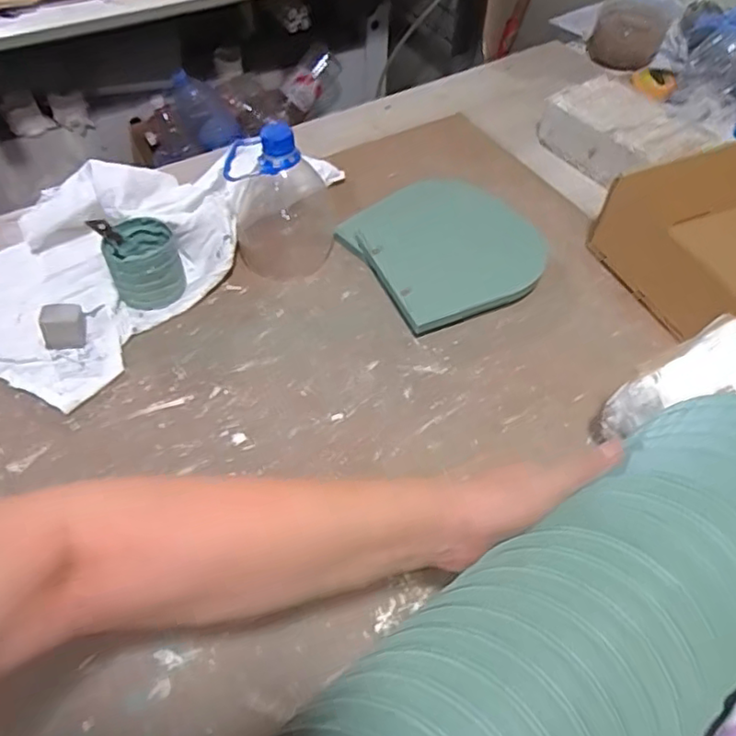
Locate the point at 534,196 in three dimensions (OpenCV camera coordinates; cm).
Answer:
(19.7, -20.4, 73.4)

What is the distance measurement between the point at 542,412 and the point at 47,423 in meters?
0.427

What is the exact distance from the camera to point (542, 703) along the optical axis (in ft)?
0.968

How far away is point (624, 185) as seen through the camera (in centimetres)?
60.4

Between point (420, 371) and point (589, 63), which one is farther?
point (589, 63)

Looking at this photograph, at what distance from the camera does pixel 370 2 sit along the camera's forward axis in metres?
1.653

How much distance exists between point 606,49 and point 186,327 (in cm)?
78.0

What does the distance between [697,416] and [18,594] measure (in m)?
0.387

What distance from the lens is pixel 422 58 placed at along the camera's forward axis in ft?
5.421

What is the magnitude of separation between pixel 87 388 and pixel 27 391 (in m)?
0.054

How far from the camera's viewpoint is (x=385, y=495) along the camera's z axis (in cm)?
34.3

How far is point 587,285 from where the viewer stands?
25.19 inches

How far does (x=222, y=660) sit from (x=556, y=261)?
490 millimetres

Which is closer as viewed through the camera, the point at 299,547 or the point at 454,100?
the point at 299,547

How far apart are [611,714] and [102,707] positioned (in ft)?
1.008

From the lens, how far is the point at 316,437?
52.2 cm

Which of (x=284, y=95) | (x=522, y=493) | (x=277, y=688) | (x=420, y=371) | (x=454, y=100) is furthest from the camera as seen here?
(x=284, y=95)

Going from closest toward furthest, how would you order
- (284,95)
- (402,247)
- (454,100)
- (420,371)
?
1. (420,371)
2. (402,247)
3. (454,100)
4. (284,95)

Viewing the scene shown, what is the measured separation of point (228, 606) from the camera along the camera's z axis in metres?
0.321

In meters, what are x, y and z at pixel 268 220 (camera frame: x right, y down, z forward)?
(-0.113, -0.167, 0.699)

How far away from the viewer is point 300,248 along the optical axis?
658 millimetres

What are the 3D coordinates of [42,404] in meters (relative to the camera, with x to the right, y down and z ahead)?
(-0.281, 0.031, 0.534)
